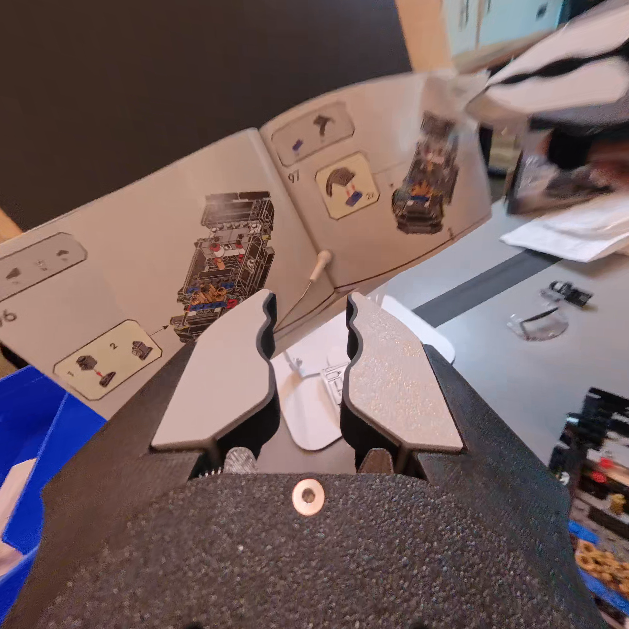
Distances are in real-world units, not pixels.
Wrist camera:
The point at <28, 386> lies at a distance from the point at <480, 231> of about 81.8 cm.
From the viewpoint of this photo, the point at <28, 386> is 43.8 cm away.
Taking depth into account, the point at <112, 208> and the point at <314, 85> are 15.2 cm apart.
The point at <461, 95> has a depth from the camera of 20.7 cm.
The nearer to the camera, of the point at <378, 107> and the point at <112, 208>, is the point at <112, 208>.
The point at <156, 208> sits 15.3 cm from the camera.
The Euclidean distance from the point at <461, 95> to the point at <156, 208> measures 23.9 cm.
Seen from the camera, the point at <480, 231> lies at a depth of 47.9 cm.
